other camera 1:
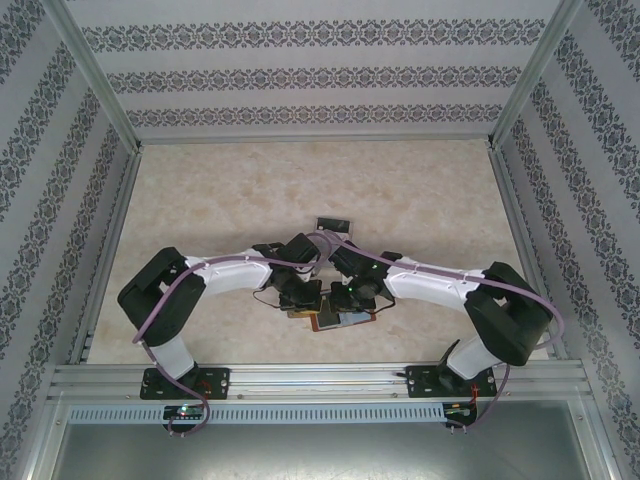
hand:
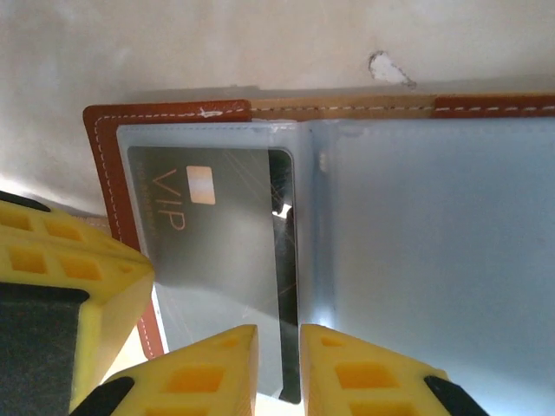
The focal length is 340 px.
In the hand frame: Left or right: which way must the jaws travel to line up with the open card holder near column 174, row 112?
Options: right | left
left
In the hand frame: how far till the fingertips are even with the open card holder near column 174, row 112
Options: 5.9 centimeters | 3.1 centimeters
3.1 centimeters
